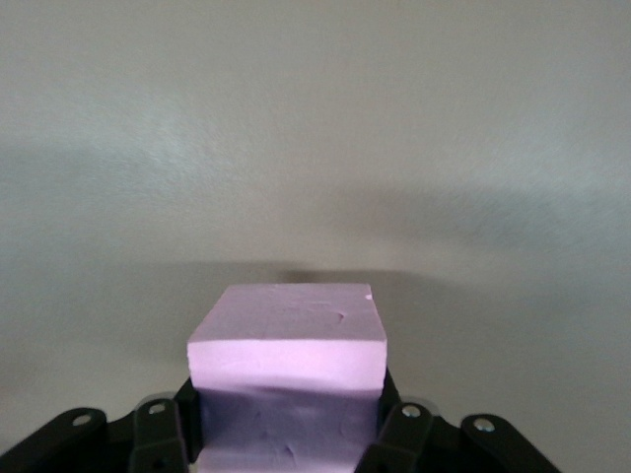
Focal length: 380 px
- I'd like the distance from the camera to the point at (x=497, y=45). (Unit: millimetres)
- Approximately 208 millimeters
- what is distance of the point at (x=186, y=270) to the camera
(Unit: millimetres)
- Approximately 231 millimeters
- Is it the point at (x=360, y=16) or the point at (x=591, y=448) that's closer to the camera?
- The point at (x=360, y=16)
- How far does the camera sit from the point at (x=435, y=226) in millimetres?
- Approximately 224 millimeters
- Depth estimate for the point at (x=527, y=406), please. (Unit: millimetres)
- Approximately 241 millimeters
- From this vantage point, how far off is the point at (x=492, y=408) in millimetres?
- Approximately 241 millimeters
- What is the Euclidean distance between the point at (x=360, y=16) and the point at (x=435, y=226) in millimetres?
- Approximately 124 millimeters
